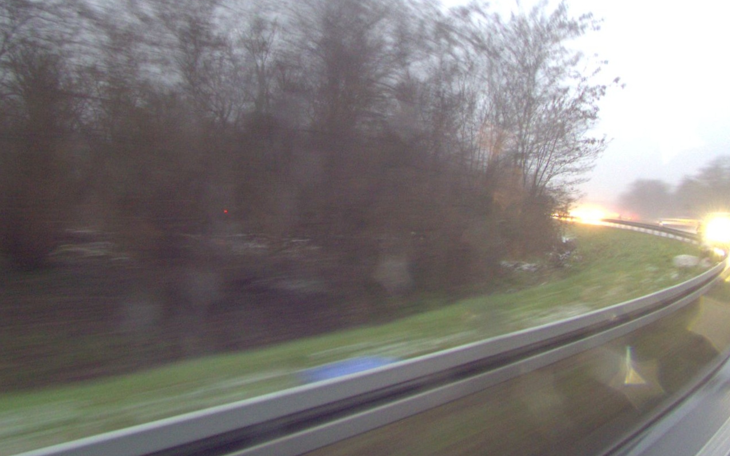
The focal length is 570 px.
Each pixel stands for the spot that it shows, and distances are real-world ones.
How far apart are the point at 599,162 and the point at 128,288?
31.3 metres

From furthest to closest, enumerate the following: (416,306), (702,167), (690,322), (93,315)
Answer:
(416,306) > (702,167) > (93,315) > (690,322)

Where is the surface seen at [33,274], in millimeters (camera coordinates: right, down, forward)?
(-6683, 908, 11044)

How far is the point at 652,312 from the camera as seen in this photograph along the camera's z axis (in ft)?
20.1

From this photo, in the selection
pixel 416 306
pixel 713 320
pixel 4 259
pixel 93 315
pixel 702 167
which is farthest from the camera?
pixel 416 306

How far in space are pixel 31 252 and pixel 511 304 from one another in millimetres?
9540

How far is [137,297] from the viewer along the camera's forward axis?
10.0 metres

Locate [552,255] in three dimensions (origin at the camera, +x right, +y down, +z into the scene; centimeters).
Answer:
(879, 123, 2755)

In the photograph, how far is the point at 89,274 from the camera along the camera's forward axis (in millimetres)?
11941

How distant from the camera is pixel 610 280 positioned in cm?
956

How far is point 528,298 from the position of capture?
24.3 ft

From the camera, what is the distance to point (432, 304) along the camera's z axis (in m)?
13.5

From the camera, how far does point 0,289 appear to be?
10216 millimetres

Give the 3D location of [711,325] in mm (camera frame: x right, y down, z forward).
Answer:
(4371, 1187, 7533)

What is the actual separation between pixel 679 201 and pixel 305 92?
668 centimetres

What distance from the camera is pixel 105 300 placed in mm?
9999

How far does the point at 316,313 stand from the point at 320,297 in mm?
654

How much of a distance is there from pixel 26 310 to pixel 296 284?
4.93 metres

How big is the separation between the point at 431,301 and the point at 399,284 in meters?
1.09

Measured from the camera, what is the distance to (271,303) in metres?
11.2

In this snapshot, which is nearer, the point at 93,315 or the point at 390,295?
the point at 93,315

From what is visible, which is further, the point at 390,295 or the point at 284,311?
the point at 390,295

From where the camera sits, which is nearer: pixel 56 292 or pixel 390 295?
pixel 56 292
